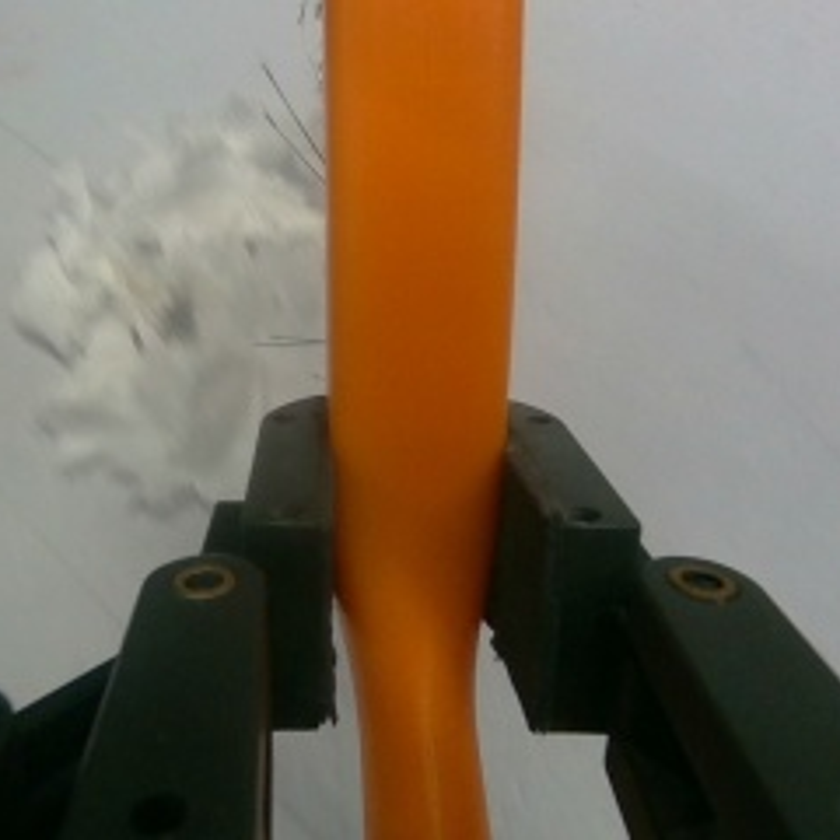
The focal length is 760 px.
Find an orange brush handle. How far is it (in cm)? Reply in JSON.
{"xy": [425, 54], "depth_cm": 7.9}
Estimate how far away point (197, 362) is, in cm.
22.5
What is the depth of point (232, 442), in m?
0.217
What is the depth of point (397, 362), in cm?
8.6
